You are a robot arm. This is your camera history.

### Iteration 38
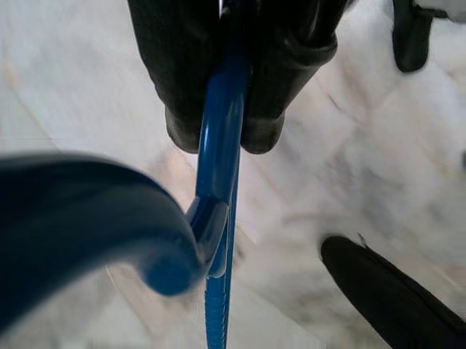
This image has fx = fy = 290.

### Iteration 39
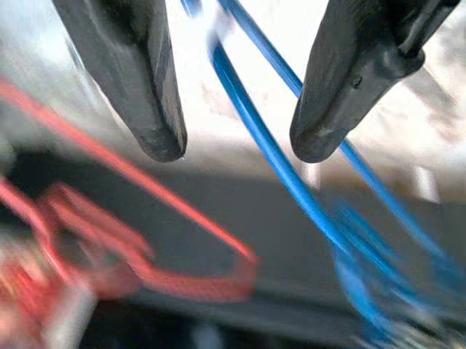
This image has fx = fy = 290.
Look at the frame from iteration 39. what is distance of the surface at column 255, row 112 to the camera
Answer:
91mm
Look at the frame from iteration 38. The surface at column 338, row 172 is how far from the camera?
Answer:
644mm
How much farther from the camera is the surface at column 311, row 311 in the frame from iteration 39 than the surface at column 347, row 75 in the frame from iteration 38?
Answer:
243mm
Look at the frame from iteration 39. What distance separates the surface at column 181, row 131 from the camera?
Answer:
95mm
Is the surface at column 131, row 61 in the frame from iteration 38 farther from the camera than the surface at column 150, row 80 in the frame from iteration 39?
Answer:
yes
